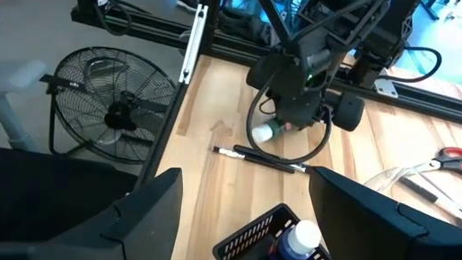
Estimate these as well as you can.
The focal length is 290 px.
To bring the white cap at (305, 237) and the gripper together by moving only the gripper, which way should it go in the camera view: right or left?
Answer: right
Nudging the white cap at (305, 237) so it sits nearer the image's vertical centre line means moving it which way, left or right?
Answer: left
